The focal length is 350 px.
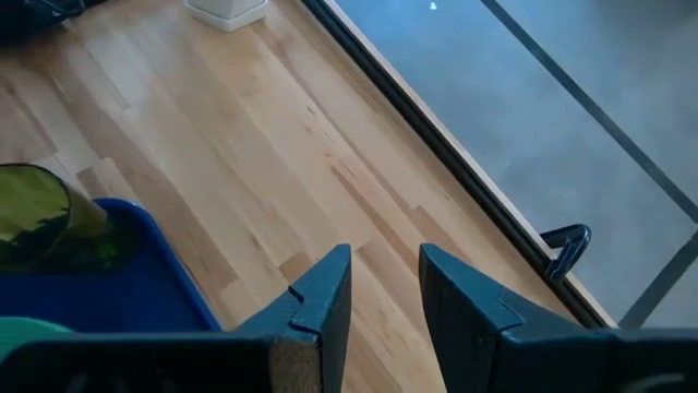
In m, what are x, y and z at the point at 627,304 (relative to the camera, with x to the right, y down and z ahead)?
(1.113, 0.431, 1.435)

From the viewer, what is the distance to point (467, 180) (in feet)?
1.682

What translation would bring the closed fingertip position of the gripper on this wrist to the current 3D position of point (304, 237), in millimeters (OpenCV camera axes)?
(-76, 33, 357)

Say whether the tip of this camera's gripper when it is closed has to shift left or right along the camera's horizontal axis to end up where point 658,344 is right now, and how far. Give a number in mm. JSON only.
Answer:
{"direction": "right", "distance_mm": 20}

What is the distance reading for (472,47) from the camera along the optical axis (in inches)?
67.60

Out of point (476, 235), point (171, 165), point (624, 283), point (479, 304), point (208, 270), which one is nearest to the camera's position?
point (479, 304)

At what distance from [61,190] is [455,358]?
357 millimetres

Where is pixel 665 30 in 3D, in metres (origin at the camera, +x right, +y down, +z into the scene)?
(1.720, -0.931, 1.950)

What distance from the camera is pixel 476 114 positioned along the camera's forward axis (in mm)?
1601

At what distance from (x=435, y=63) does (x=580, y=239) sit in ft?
4.473

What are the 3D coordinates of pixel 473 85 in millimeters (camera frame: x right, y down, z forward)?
(554, -524, 1649)

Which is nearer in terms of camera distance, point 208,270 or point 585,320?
point 208,270

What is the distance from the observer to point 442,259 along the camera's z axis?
93 millimetres

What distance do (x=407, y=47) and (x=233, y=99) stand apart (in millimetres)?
1349

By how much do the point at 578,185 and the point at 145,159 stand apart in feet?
5.532

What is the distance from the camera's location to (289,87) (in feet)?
1.734

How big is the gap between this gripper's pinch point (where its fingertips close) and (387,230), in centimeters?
37.8

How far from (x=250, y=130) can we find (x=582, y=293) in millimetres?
515

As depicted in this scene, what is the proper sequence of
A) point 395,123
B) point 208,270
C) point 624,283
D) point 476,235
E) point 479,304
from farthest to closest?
point 624,283
point 395,123
point 476,235
point 208,270
point 479,304

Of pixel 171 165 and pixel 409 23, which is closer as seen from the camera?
pixel 171 165

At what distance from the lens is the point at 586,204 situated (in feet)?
5.074

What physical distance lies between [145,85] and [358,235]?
36.5 centimetres

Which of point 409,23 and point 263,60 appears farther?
point 409,23

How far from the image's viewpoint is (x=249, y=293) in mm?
435

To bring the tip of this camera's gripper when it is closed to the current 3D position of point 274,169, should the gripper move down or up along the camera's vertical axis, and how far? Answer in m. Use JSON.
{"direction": "up", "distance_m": 0.058}

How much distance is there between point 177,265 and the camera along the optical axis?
414 millimetres

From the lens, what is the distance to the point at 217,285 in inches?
17.03
